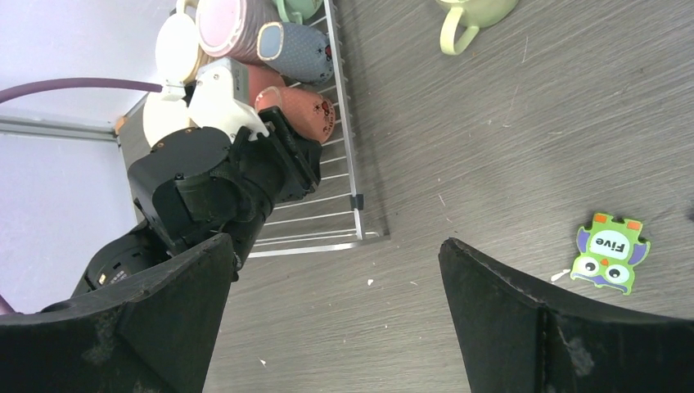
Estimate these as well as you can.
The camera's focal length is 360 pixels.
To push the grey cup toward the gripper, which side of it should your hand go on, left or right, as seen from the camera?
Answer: left
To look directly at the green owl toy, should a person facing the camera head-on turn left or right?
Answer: left
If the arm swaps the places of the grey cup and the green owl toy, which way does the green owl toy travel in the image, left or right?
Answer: left
